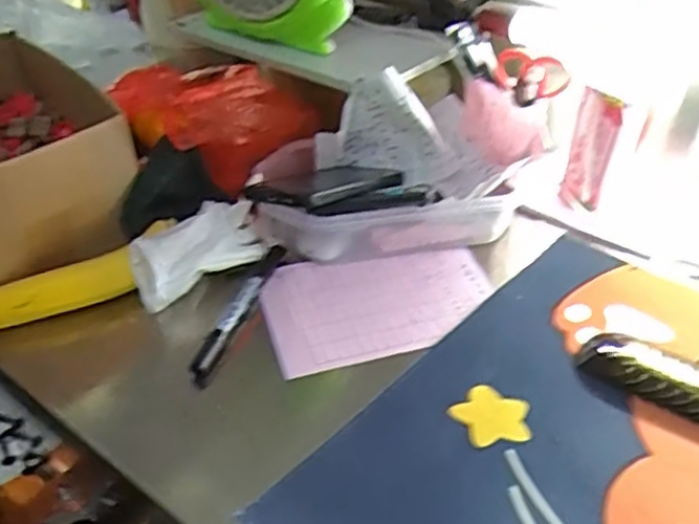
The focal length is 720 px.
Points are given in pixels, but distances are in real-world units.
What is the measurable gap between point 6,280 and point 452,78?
48.0 centimetres

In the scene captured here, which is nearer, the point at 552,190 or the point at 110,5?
the point at 552,190

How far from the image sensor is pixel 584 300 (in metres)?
0.627

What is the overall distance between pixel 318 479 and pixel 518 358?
7.55 inches

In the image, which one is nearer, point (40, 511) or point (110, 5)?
point (40, 511)

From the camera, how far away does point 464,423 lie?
1.714 feet

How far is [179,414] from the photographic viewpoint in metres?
0.577

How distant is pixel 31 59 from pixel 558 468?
0.688m

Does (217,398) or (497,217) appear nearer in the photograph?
(217,398)

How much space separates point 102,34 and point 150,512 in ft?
2.312

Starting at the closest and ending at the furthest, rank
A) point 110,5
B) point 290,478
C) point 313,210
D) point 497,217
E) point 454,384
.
point 290,478 → point 454,384 → point 313,210 → point 497,217 → point 110,5

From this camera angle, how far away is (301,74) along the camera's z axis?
0.735m

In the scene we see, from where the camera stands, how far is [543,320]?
2.006ft

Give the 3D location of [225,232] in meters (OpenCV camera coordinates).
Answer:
(-0.111, -0.027, 0.653)

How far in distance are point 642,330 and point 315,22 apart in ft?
1.404

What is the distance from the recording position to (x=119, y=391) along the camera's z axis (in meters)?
0.592

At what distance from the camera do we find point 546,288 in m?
0.643

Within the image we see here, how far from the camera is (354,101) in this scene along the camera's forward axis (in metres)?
0.673

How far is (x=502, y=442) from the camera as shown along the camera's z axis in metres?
0.506

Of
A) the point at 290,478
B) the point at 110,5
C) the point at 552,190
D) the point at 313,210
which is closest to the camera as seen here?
the point at 290,478

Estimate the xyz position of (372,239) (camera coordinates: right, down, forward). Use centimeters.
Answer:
(2.2, -2.2, 68.3)

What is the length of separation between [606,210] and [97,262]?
0.496 metres

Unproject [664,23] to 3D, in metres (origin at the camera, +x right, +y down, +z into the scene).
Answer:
(0.295, -0.223, 0.656)
